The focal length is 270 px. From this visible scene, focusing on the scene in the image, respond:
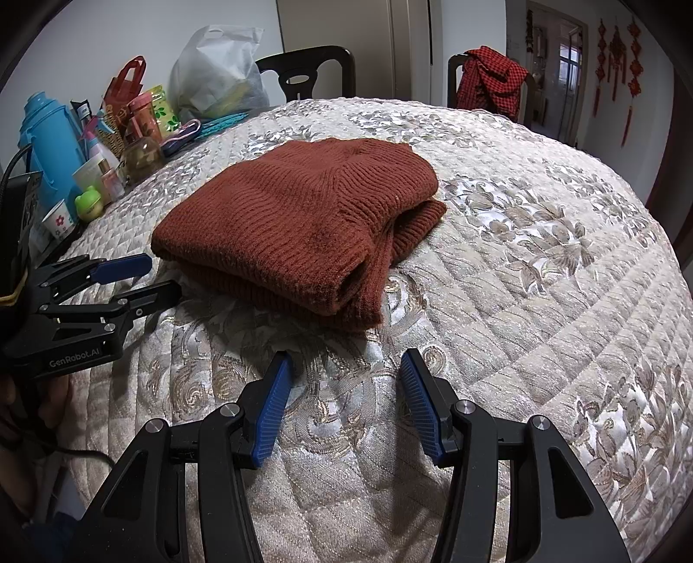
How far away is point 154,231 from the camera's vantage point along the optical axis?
0.518 ft

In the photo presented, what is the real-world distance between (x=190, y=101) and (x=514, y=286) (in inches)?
37.48

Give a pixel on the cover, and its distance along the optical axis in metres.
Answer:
(541, 259), 0.160 metres

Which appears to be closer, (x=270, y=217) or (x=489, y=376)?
(x=489, y=376)

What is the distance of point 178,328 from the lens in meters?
0.149

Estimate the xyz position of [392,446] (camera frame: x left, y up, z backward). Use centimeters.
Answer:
(-2.1, -6.7, -10.0)

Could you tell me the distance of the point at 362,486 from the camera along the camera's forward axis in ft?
0.296

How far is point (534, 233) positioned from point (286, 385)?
21.7cm

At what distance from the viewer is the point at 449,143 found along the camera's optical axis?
1.023 ft

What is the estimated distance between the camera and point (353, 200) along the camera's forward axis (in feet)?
0.450

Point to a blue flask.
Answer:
[47, 147]

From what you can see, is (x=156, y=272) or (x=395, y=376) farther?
(x=156, y=272)

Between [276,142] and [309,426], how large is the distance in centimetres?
39.1

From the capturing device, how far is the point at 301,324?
145 mm

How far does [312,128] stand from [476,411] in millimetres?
451

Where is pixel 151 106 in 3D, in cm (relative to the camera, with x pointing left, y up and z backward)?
(54.6, 52.3, -46.7)

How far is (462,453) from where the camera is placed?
60 millimetres

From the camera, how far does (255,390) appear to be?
90 millimetres

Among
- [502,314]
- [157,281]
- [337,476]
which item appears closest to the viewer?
[337,476]
